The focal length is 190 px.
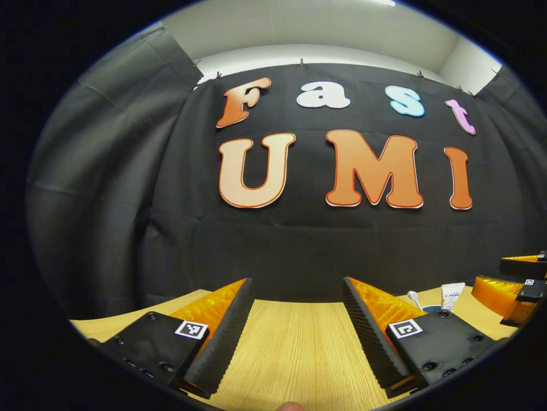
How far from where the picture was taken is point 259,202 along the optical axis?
45.7 centimetres

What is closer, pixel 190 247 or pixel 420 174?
pixel 420 174

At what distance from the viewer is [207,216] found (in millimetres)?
498

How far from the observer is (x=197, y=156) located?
536mm

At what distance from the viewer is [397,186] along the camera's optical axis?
1.198ft

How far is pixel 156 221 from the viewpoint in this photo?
0.500m

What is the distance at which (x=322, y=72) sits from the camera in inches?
19.09

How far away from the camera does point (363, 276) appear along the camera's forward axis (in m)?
0.362

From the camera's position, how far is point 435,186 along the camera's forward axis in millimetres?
337

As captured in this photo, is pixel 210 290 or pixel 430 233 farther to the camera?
pixel 210 290

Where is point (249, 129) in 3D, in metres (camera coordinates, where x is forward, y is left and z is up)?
(0.504, 0.079, 0.259)

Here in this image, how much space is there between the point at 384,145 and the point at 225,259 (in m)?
0.546

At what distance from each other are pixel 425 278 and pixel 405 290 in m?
0.068

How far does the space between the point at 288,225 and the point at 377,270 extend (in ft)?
0.825

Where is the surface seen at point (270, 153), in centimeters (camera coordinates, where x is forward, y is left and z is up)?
(47.0, 1.1, 15.6)

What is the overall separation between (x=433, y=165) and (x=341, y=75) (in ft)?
1.558

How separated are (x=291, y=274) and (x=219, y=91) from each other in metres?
0.786

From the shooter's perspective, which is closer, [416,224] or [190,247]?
[416,224]

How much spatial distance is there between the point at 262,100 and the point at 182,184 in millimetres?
401

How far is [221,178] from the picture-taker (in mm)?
502

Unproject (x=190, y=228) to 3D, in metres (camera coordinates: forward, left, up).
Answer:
(0.507, 0.254, -0.076)
